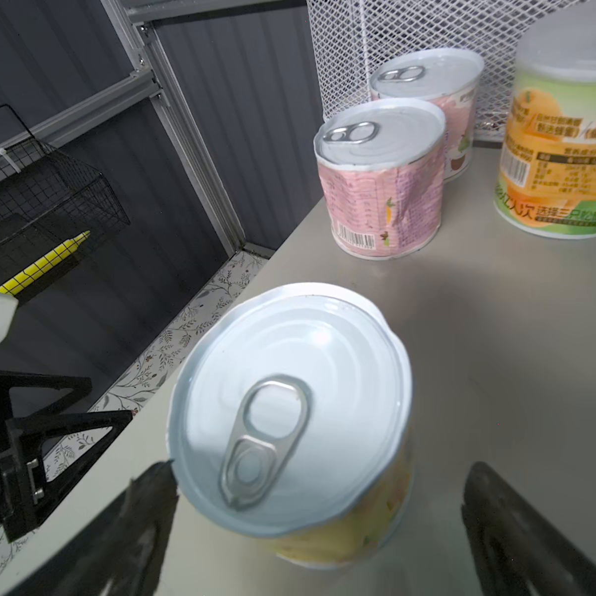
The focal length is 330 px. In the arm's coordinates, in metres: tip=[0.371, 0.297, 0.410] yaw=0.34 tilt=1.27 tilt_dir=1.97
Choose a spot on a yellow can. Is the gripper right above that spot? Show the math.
Yellow can: pixel (294, 393)
Going straight down, the gripper lands at: (316, 481)
Offset right in the image ≈ -0.005 m
Offset up in the image ≈ 0.019 m
Image right, in the arm's axes = (cos(yaw), sin(yaw)) = (cos(0.34), sin(0.34)) = (0.943, 0.333)
Image up, in the arm's axes = (-sin(yaw), cos(yaw)) = (-0.333, 0.943)
Move = offset right * image right + offset up * image up = -0.005 * (0.943, 0.333) + 0.019 * (-0.333, 0.943) = (-0.011, 0.016) m
Goal = tip + move = (0.371, 0.297) + (-0.011, 0.016) = (0.360, 0.313) m
Distance to move = sqrt((-0.011)^2 + 0.016^2) = 0.019 m
Lined up (within 0.02 m)? 0.019 < 0.02, so yes
